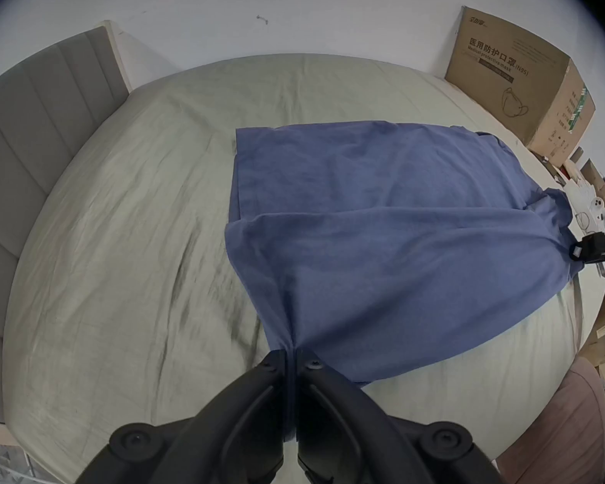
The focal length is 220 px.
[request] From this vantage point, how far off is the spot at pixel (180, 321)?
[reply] 15.8 centimeters
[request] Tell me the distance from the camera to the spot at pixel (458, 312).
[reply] 17.2 centimeters
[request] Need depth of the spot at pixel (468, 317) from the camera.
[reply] 17.0 centimeters
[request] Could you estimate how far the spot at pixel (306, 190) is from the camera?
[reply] 23.3 centimeters
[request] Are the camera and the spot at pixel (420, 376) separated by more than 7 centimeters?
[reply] Yes
